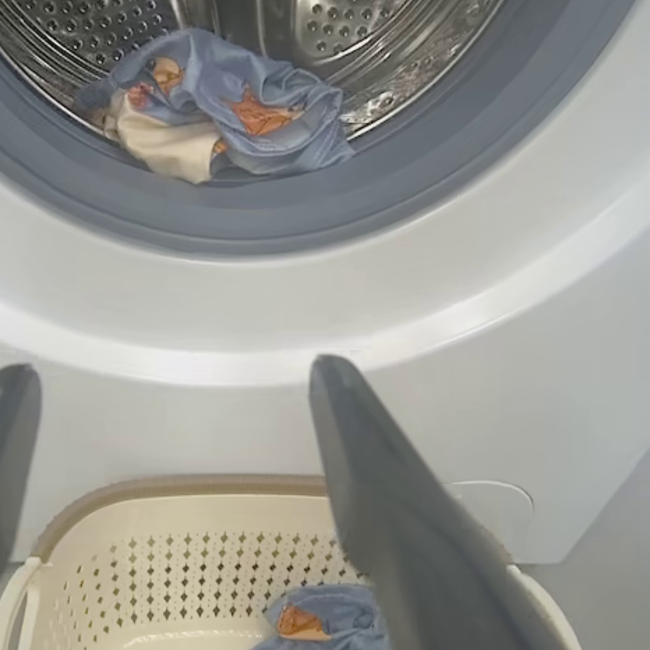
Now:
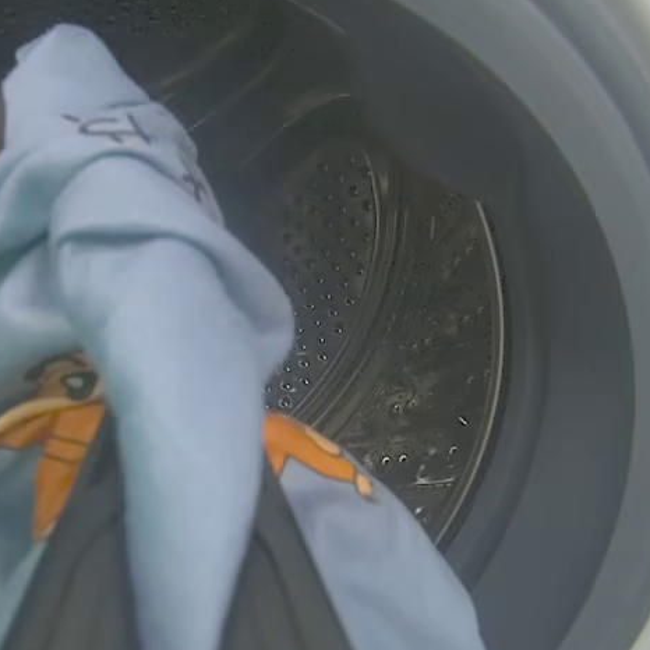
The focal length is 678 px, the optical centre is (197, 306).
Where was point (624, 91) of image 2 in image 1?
out of view
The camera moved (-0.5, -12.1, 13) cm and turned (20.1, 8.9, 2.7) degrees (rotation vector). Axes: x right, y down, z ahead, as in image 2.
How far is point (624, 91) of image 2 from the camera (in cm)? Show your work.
Match in image 1: out of view, so can't triangulate
Estimated depth ~ 14.3 cm
